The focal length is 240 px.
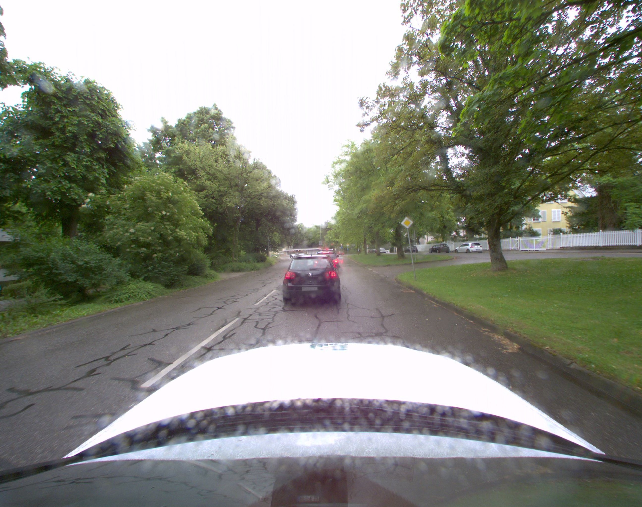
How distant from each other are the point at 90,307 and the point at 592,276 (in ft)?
54.8

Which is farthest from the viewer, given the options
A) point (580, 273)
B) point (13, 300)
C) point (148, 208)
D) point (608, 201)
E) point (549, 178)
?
point (608, 201)

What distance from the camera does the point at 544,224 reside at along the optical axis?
40.0m

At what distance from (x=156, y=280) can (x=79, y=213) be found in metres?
6.31

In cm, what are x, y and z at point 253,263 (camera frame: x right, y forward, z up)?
(-740, 2460, -119)

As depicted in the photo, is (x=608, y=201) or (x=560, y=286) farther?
(x=608, y=201)

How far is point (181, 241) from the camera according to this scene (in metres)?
11.0

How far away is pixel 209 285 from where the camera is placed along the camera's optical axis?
1381 cm

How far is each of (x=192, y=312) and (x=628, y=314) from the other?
378 inches

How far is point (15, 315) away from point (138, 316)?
369cm

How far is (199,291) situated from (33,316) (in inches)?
200

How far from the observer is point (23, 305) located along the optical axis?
692 centimetres

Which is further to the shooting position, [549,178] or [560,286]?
[549,178]

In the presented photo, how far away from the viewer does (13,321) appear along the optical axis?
660 cm

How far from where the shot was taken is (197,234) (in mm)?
12063

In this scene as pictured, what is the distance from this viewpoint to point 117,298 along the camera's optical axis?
29.0ft

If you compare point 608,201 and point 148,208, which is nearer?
point 148,208

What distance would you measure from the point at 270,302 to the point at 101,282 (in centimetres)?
680

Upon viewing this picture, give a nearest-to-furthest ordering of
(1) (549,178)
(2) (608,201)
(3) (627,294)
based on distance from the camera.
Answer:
(3) (627,294) < (1) (549,178) < (2) (608,201)

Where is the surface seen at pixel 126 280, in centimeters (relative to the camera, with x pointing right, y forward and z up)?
(-774, 935, -110)

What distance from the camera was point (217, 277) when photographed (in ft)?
55.1

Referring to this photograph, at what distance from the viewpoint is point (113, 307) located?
7990mm

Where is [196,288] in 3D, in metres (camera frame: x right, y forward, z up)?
(-6.75, 12.57, -1.89)
